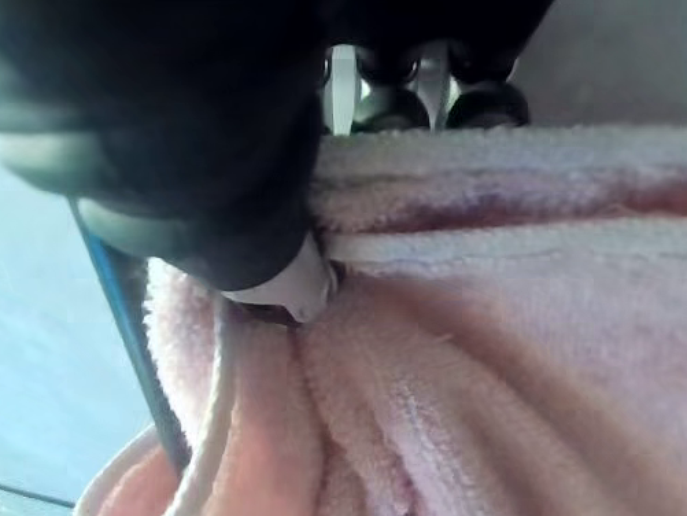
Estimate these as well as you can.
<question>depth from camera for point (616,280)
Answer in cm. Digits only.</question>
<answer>10.5</answer>
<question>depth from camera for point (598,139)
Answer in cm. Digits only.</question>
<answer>10.2</answer>
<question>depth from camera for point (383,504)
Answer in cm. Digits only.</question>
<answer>10.0</answer>
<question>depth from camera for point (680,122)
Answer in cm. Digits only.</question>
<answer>10.4</answer>
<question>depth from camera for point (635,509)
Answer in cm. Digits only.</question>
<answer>11.2</answer>
